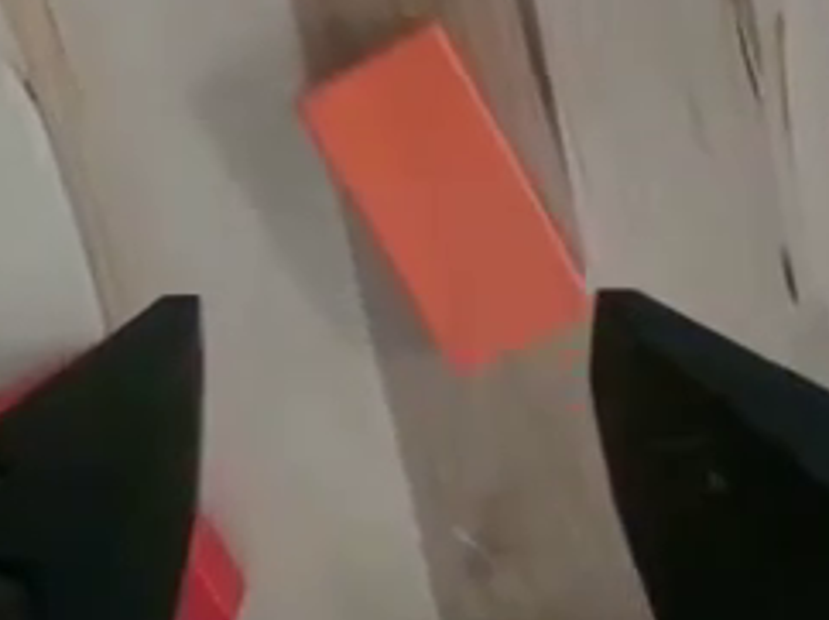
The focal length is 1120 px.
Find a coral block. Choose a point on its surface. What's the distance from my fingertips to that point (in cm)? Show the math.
Where the fingertips would meet: at (415, 336), depth ≈ 10.9 cm
Coral block: at (447, 190), depth ≈ 20.3 cm
Forward = object depth − fingertip depth = 20.3 − 10.9 = 9.4 cm
Right of the fingertips ≈ 1.5 cm
Down from the fingertips ≈ -1.1 cm
Distance = √(forward² + right² + down²) = √(9.4² + 1.5² + (-1.1)²) = 9.6 cm
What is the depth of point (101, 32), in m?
0.21
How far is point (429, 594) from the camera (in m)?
0.24
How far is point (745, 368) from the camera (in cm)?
8.7
